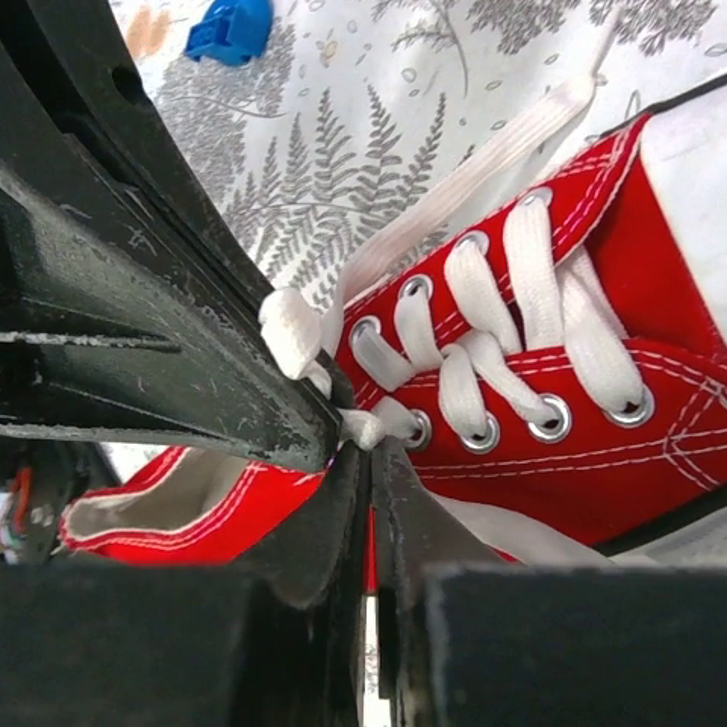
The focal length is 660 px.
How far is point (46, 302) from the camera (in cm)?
13.2
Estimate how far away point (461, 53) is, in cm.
22.8
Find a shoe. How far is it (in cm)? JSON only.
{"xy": [692, 340], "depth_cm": 11.7}
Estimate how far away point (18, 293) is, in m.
0.13
